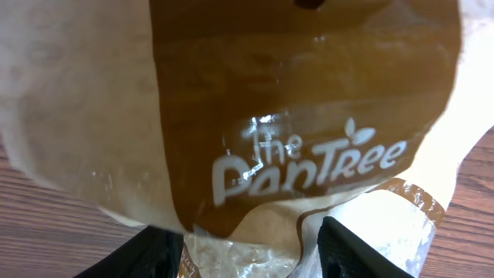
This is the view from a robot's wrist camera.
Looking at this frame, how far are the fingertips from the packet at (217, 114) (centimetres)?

That's about 4.5 centimeters.

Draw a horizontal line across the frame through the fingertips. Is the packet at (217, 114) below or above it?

The packet at (217, 114) appears above the fingertips in the frame.

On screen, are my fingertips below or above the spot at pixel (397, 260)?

The fingertips appear above the spot at pixel (397, 260) in the camera image.

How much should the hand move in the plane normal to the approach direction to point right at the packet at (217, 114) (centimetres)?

You'd move 0.9 centimeters to the left and 4.3 centimeters up.

